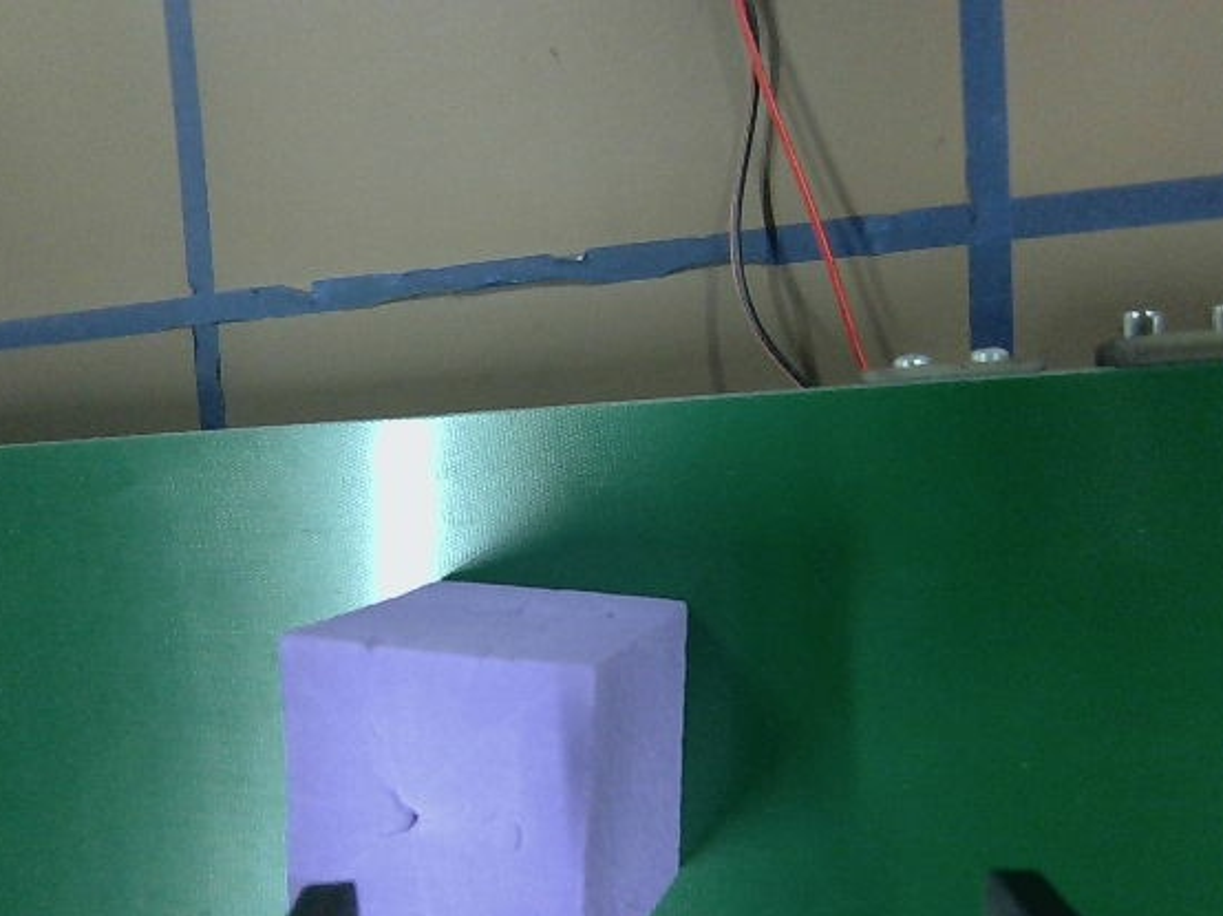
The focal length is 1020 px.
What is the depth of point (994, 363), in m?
0.253
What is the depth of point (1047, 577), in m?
0.194
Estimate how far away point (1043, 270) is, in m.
0.248
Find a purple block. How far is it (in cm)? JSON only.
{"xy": [486, 782], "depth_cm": 17.1}
